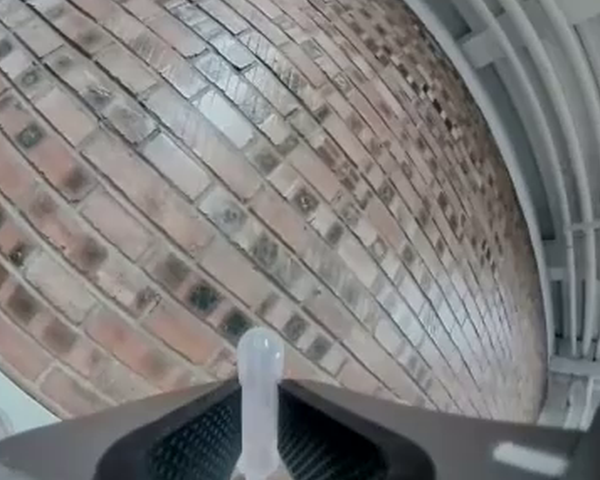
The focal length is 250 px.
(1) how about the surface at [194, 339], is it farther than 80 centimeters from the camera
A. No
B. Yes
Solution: A.
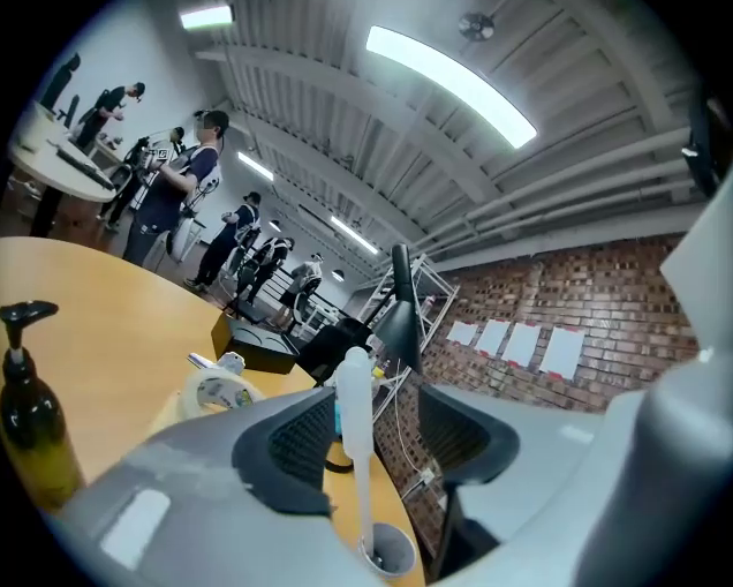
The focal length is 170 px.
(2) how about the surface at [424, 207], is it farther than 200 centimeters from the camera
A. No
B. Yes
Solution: B.
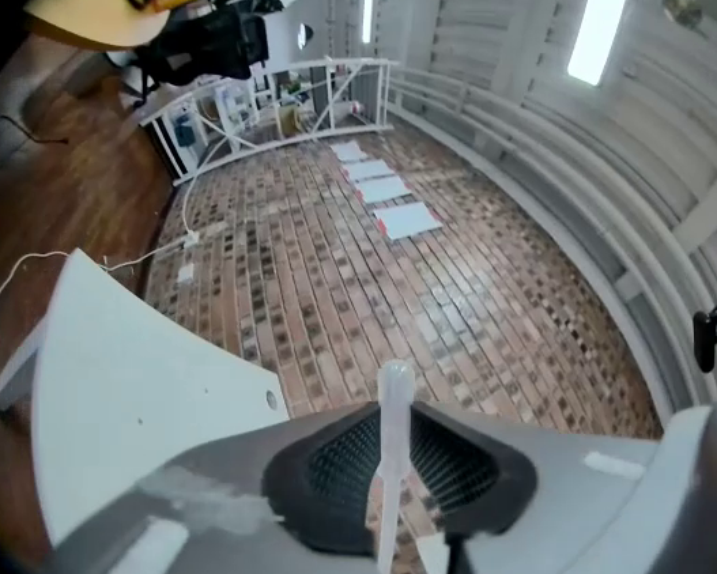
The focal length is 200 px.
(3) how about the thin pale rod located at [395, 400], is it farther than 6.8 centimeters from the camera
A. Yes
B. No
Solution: A.
